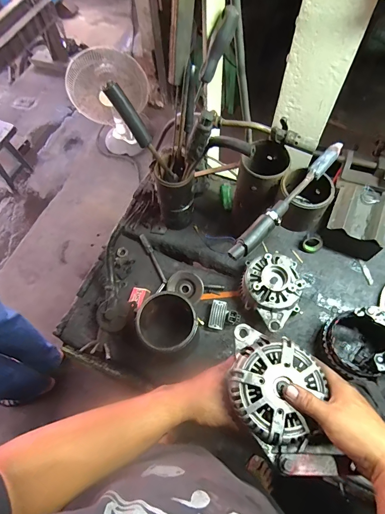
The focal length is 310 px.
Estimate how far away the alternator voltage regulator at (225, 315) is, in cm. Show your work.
Edge pixels: (208, 316), (240, 316)
Physical span ≈ 6.8 cm
Span in pixels = 240 - 208 = 32 px
Depth = focal length × physical span / span in pixels = 310 × 6.8 / 32 = 65.9 cm
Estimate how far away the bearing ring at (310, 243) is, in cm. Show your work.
Edge pixels: (301, 245), (322, 245)
Physical span ≈ 4.9 cm
Span in pixels = 322 - 301 = 21 px
Depth = focal length × physical span / span in pixels = 310 × 4.9 / 21 = 72.3 cm
